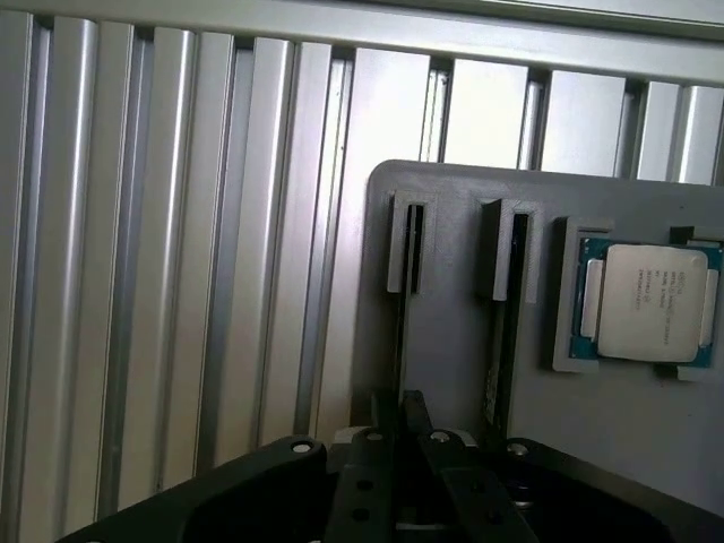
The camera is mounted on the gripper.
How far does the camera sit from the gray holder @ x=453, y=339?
17.2 centimetres.
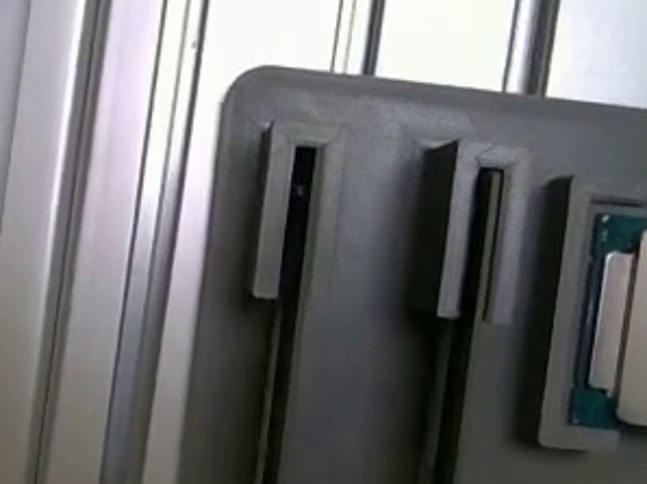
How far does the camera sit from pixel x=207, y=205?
19.3 centimetres.
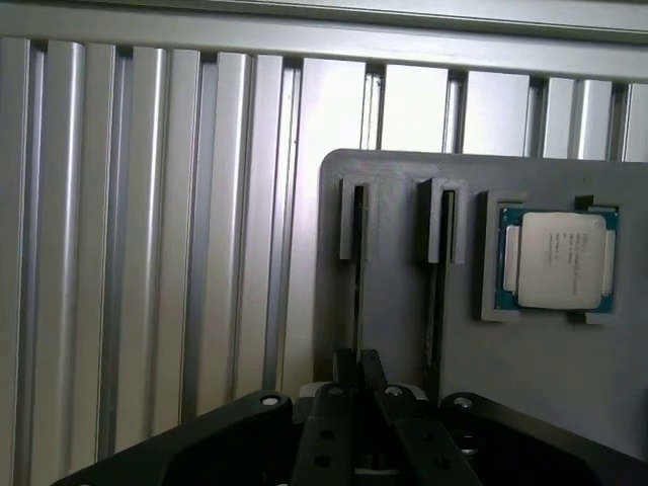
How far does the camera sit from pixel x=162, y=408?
18.8 centimetres.
